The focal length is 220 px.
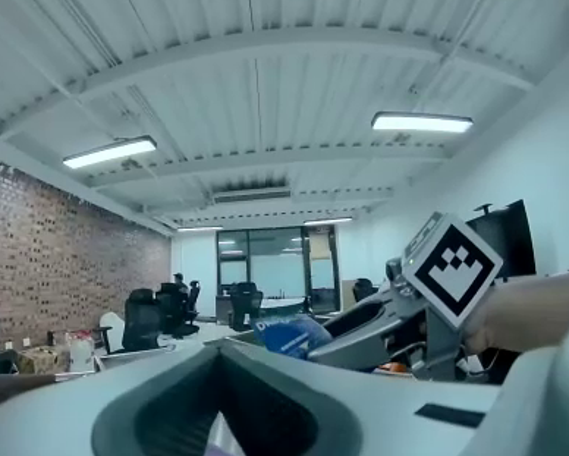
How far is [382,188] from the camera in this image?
556.8cm

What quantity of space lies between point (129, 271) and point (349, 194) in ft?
18.12

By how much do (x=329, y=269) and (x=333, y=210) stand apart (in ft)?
4.52

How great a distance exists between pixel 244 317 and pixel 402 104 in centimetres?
407.6

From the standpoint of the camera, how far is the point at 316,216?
5290 millimetres

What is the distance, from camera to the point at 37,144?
1.80 metres

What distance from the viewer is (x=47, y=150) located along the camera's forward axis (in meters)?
1.99

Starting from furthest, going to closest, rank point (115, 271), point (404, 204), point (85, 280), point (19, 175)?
point (404, 204), point (115, 271), point (85, 280), point (19, 175)

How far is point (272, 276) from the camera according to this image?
16.526 ft

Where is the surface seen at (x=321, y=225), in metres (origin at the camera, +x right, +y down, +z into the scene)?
(0.884, -0.070, 5.377)

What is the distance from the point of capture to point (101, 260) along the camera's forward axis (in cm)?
342.7

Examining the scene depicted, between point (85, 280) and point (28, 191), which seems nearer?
point (28, 191)

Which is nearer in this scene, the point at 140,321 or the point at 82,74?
the point at 82,74

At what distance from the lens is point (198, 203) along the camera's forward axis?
4.56m

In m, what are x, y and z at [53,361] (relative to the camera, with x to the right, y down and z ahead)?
(-2.769, 1.746, 1.532)

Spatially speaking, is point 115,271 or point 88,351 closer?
point 88,351

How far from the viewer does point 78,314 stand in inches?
102.54

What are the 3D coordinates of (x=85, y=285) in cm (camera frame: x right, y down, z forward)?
(-351.6, 106.3, 288.3)

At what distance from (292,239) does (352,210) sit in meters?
1.69

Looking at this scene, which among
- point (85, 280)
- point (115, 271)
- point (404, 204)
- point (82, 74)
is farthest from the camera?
point (404, 204)

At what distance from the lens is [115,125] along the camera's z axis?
212.4cm

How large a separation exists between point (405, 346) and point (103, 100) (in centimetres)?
295.4

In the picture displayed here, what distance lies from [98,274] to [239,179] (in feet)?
11.37
